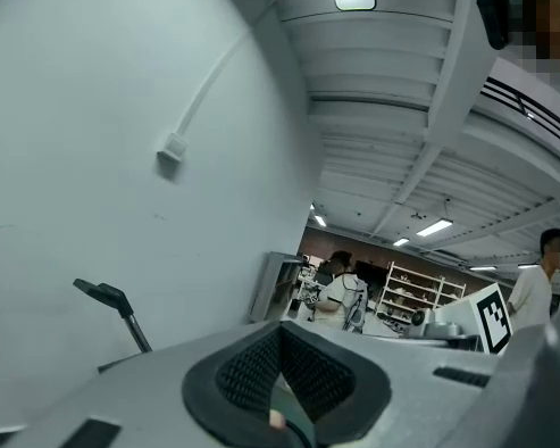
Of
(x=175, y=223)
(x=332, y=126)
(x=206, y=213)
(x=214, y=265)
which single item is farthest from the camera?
(x=332, y=126)

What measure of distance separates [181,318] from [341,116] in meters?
2.025

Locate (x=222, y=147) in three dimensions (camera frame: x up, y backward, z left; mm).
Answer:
(390, -815, 290)

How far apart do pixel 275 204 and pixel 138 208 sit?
40.89 inches

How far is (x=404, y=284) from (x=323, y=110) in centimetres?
555.9

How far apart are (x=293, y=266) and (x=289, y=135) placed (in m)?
1.243

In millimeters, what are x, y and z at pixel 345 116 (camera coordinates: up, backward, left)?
(1030, -1451, -616)

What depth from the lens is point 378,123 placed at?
1.354m

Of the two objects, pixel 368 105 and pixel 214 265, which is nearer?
pixel 214 265

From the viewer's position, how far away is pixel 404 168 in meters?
2.058

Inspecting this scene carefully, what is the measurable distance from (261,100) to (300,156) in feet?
2.554

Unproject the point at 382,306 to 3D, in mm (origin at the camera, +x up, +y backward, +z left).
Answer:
(-2572, -4595, -3269)

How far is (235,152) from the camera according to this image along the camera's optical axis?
907 millimetres

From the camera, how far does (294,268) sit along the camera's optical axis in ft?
5.917

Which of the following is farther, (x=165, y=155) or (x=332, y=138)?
(x=332, y=138)

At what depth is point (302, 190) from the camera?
1927mm

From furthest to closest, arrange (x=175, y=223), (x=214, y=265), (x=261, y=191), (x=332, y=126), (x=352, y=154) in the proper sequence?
(x=352, y=154), (x=332, y=126), (x=261, y=191), (x=214, y=265), (x=175, y=223)

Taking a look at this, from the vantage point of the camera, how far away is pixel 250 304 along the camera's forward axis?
141.3cm

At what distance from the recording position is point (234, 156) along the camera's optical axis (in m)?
0.909

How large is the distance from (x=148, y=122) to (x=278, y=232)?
4.311 feet

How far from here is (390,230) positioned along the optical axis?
14.761 feet

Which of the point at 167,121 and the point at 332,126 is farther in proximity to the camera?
the point at 332,126

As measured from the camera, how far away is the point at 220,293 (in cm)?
103.6
